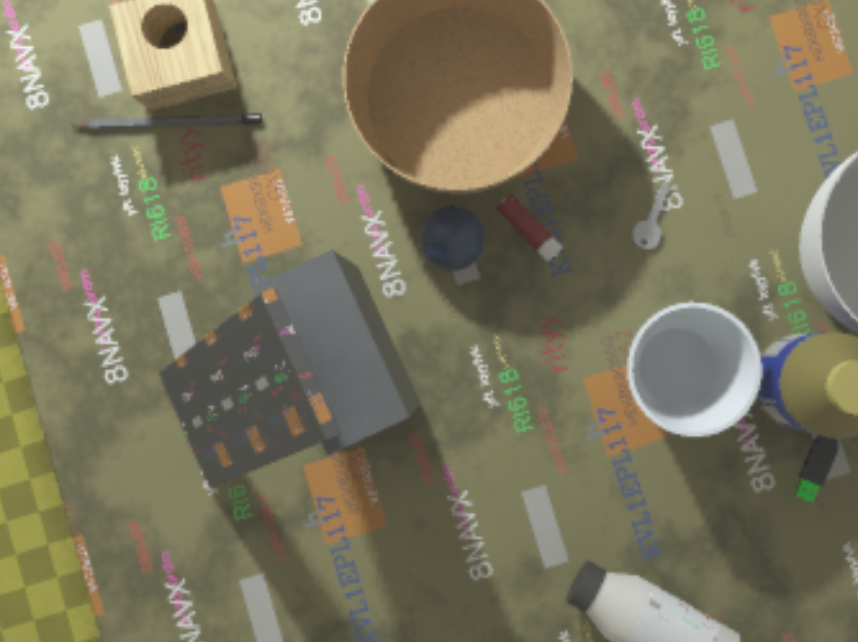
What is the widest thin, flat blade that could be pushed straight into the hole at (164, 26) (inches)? 1.2
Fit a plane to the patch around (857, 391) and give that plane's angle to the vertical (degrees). 90
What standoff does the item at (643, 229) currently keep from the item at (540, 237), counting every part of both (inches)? 1.9
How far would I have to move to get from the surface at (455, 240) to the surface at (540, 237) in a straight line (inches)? 2.5
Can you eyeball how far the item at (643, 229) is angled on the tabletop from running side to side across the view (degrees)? 67
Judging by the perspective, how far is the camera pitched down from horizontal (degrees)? 88
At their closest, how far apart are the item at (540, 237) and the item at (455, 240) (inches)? 0.7
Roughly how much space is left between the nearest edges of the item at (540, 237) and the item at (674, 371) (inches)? 3.0
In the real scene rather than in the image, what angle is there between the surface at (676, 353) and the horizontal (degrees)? 0
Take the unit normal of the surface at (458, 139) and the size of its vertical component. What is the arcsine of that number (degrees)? 90
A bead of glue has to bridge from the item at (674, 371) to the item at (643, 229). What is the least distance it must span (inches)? 2.0
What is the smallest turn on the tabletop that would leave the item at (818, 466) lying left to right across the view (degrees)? 66
